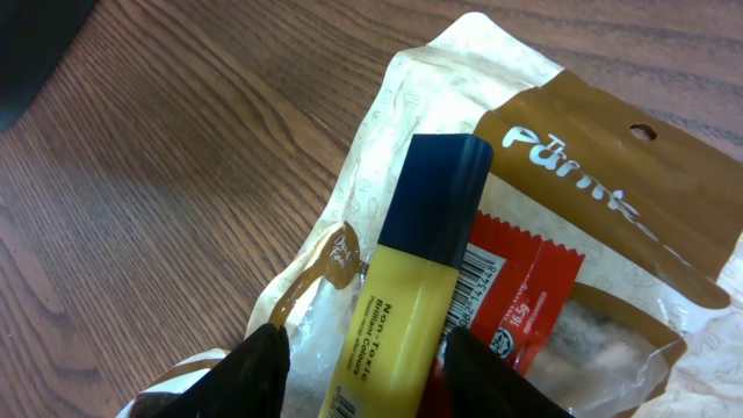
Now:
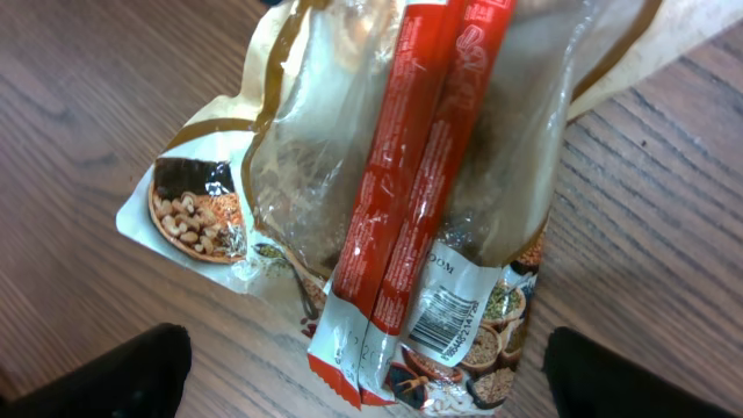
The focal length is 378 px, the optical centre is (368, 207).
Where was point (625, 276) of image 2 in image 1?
out of view
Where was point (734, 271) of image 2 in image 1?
out of view
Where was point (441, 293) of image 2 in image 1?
out of view
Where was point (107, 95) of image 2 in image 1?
[107, 310]
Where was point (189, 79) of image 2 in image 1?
[189, 318]
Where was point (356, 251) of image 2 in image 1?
out of view
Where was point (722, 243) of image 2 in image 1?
out of view
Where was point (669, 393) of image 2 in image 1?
on the gripper
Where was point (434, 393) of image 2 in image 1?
out of view
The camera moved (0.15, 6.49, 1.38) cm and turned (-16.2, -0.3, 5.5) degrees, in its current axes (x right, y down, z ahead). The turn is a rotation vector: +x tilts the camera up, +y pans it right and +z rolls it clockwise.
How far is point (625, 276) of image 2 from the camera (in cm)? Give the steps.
Match in image 1: out of view, so can't triangulate
Estimated depth ≈ 11.7 cm
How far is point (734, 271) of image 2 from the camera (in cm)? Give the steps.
Match in image 1: out of view, so can't triangulate
Estimated depth ≈ 10.7 cm
